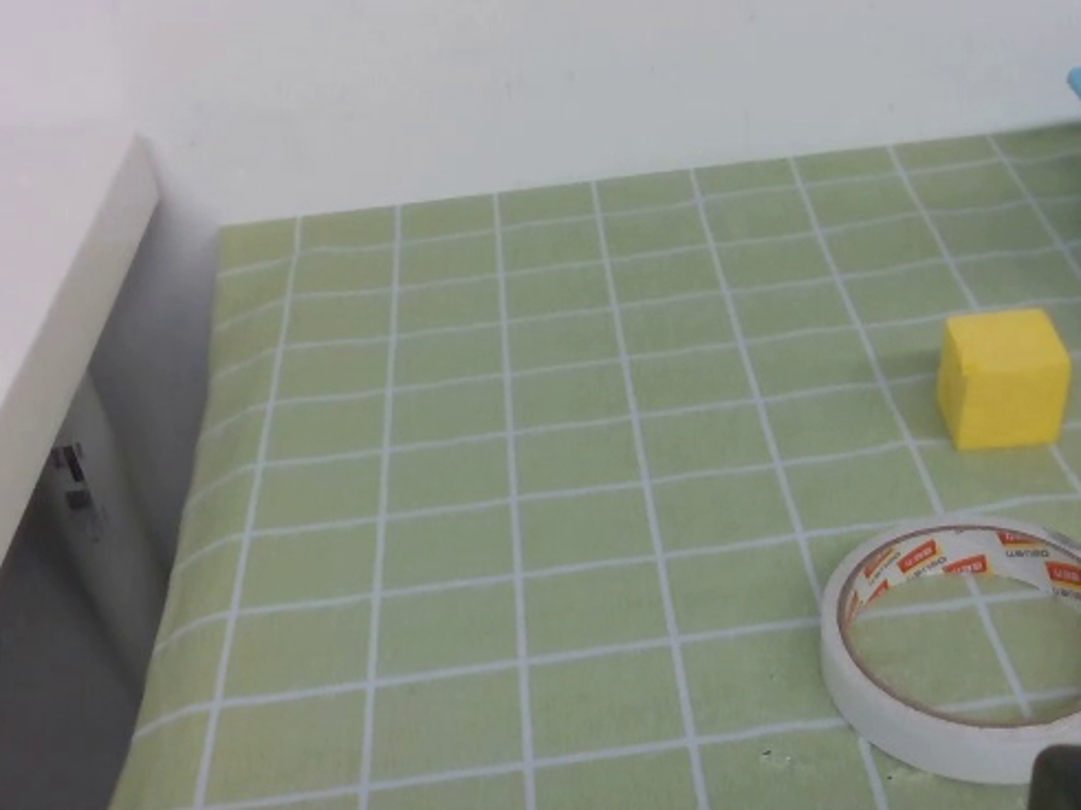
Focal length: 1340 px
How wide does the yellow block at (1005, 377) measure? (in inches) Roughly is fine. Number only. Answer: 2
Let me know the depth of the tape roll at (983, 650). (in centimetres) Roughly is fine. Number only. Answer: 43
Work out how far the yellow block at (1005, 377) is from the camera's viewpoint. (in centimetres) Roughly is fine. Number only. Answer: 49
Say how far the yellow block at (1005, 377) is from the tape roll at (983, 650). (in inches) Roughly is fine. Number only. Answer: 4
